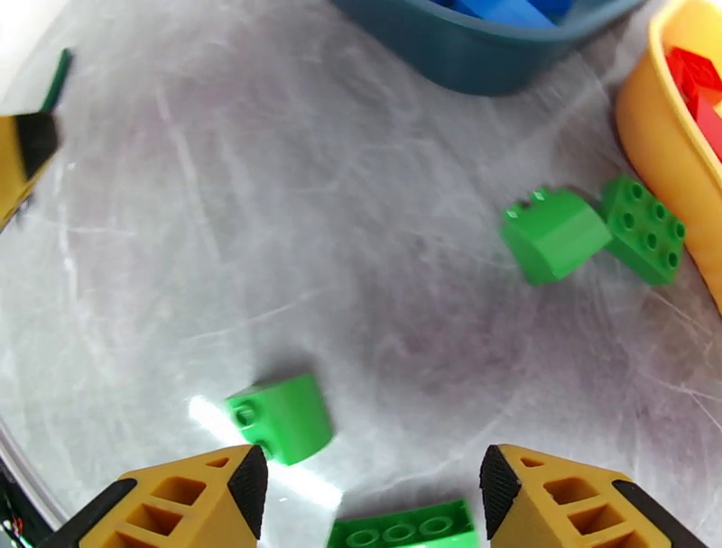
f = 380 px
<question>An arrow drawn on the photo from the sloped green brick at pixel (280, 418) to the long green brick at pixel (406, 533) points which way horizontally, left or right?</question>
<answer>Right.</answer>
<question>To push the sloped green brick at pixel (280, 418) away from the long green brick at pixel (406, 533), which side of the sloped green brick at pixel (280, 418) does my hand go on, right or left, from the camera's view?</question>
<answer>Right.</answer>
